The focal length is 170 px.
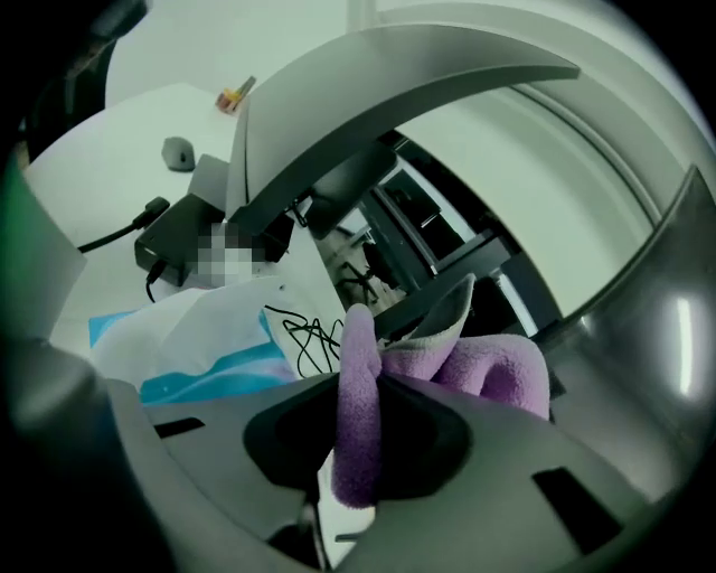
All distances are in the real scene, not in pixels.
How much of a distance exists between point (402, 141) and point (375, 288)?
73.52 inches

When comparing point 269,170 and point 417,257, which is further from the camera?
point 417,257

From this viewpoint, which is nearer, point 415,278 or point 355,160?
point 355,160

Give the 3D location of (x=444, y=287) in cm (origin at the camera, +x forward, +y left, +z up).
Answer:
(51.2, -26.4, 0.7)

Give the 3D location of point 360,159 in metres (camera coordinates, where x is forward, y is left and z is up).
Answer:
(0.333, 0.003, 0.296)

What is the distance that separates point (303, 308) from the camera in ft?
0.830

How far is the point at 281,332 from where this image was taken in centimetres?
19.7

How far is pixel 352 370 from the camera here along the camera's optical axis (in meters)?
0.094

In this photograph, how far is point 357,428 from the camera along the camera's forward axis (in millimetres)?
75

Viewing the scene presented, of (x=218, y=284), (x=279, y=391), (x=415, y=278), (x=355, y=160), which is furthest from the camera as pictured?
(x=415, y=278)

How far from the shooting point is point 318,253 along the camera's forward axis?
37.2 centimetres

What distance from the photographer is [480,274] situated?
1.485 feet

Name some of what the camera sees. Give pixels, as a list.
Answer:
- cloth [448, 370]

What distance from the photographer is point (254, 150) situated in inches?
3.68

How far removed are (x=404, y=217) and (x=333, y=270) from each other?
4.910 ft

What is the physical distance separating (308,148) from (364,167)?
0.333 metres

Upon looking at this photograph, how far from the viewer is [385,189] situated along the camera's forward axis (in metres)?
0.736

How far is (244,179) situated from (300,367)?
20.1 cm
